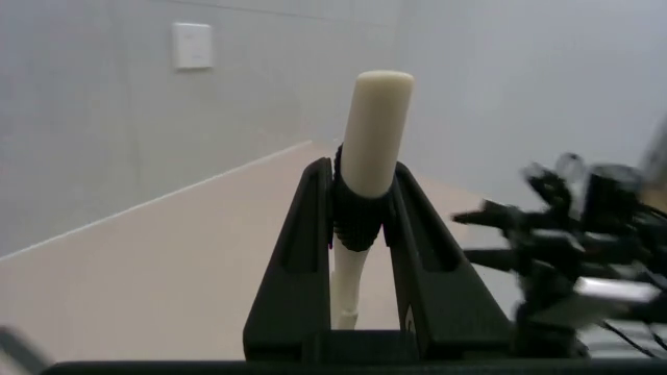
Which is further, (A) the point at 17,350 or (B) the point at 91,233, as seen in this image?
(B) the point at 91,233

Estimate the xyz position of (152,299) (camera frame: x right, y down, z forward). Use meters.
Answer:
(-0.282, 0.169, 0.530)

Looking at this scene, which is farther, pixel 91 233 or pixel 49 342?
pixel 91 233

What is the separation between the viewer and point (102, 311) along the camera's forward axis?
49.9cm

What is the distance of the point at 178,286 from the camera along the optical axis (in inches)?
22.00

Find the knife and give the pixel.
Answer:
[372,124]

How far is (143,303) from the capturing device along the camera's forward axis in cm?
52.0

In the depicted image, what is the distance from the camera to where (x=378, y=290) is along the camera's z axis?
592 mm

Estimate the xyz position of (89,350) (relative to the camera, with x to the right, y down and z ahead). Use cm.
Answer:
(-31.6, 20.6, 43.8)

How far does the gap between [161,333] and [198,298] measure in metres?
0.08

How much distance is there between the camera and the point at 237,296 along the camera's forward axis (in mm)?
549

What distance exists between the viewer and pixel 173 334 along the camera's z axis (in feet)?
1.54

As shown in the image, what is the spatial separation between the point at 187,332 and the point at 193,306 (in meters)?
0.05

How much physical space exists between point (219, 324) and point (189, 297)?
8.2cm

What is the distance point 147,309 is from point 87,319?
7.9 cm

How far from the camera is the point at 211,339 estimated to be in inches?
18.44

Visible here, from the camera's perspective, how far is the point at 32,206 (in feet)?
1.79
